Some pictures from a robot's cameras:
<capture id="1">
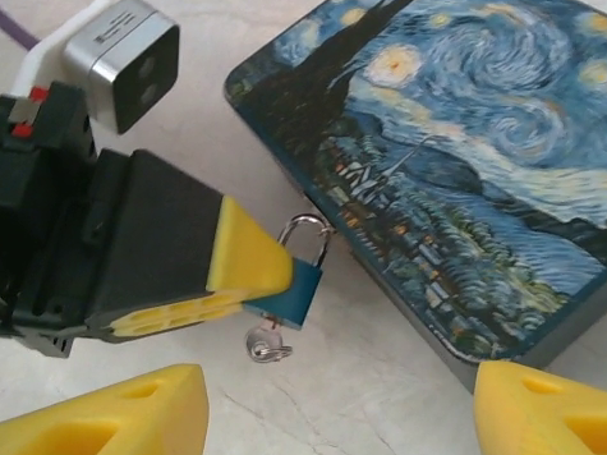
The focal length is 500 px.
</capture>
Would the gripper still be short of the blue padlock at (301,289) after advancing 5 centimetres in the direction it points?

Yep

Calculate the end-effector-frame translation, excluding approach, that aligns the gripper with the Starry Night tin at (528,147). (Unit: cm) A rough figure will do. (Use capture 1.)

6 centimetres to the right and 1 centimetre up to line up with the Starry Night tin at (528,147).

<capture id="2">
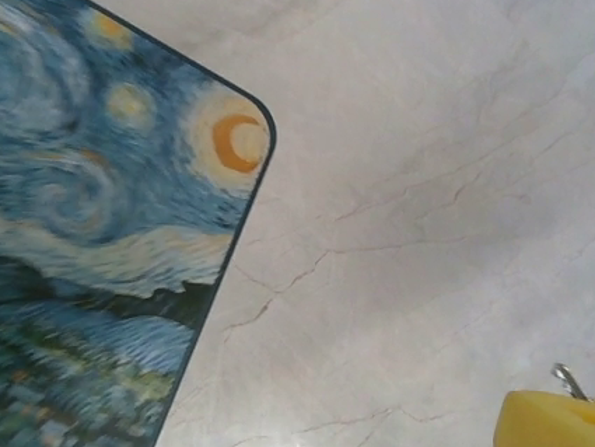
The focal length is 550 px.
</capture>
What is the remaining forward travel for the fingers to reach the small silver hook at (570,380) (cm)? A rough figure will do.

Around 18 centimetres forward.

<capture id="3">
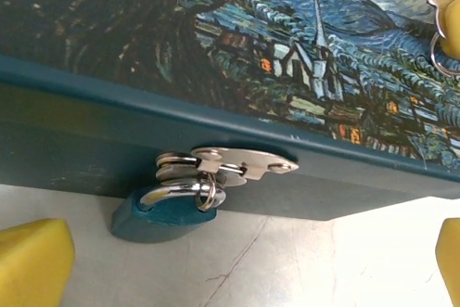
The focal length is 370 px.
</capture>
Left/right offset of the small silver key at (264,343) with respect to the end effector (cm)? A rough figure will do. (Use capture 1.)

3 centimetres to the left or so.

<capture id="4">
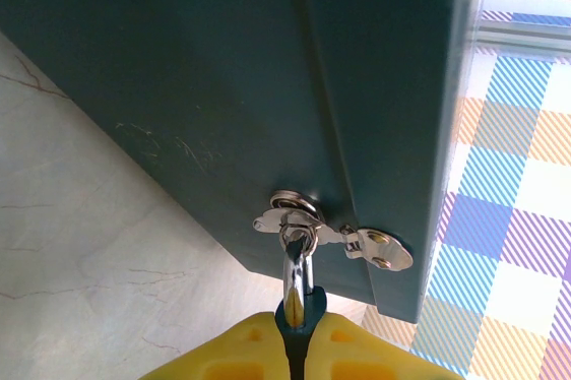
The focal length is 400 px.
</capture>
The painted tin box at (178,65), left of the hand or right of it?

left

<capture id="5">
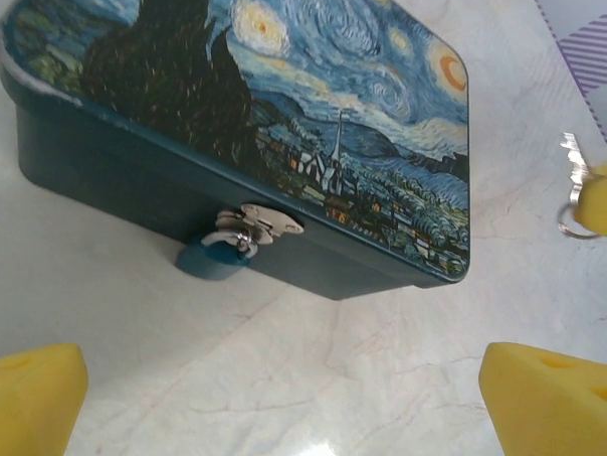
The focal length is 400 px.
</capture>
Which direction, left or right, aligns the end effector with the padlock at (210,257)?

Confirmed: left.

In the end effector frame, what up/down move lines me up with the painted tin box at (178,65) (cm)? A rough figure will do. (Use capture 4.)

About 6 centimetres up.

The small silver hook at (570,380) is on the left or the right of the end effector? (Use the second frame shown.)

My answer: right.

